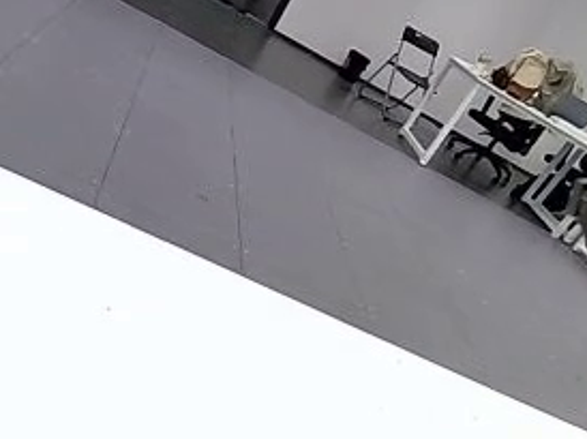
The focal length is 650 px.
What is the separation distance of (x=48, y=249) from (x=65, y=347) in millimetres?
72

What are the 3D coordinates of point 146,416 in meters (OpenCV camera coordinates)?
(-0.068, 0.090, 0.306)

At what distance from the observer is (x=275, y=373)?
0.385 meters

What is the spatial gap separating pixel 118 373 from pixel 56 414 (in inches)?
1.64

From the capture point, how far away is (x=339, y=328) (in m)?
0.466

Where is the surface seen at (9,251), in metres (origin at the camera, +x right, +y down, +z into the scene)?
(-0.150, 0.017, 0.340)

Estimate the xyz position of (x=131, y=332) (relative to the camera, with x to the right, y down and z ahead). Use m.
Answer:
(-0.085, 0.059, 0.343)

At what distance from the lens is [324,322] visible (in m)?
0.463

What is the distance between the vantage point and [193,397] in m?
0.333

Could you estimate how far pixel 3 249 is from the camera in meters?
0.339

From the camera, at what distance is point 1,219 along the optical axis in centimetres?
35.6

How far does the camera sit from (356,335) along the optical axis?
0.471m

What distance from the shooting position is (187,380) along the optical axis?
1.111 feet

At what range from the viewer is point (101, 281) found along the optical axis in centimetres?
36.3
